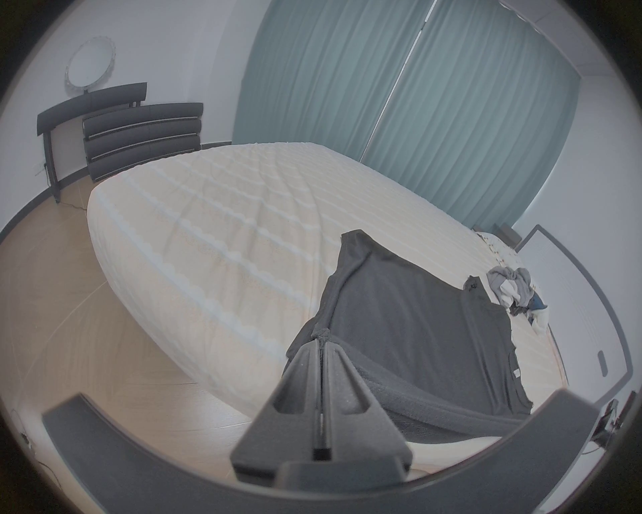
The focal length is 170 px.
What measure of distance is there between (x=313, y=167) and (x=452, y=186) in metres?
1.459

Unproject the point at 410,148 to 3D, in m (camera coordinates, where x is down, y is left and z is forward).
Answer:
(-0.982, -0.810, 1.296)

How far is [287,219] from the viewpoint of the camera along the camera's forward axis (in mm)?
335

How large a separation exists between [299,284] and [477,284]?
554mm

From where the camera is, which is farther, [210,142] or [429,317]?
[210,142]

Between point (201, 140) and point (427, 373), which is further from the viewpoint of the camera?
point (201, 140)

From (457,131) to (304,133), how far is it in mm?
1480

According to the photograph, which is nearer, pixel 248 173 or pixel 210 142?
pixel 248 173

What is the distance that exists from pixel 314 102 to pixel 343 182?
1.432m

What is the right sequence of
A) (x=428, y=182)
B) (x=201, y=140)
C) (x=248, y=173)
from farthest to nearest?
1. (x=201, y=140)
2. (x=428, y=182)
3. (x=248, y=173)

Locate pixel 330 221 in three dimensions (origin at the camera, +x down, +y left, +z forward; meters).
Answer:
(-0.082, -0.022, 0.389)

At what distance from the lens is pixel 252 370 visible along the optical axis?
5.86 inches

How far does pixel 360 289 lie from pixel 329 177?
0.500m

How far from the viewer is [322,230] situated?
1.150 ft

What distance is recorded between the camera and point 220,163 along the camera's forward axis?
0.423 meters

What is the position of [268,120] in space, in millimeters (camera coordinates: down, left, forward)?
(-1542, 584, 1599)

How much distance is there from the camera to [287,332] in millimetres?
186

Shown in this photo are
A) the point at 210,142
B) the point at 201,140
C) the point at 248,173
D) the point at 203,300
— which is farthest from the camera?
the point at 210,142

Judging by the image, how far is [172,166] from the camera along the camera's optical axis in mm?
330

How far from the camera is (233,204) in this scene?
309 millimetres

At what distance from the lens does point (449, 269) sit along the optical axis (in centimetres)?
44.7

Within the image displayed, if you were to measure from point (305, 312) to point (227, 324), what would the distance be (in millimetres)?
93

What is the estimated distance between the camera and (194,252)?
0.208 metres
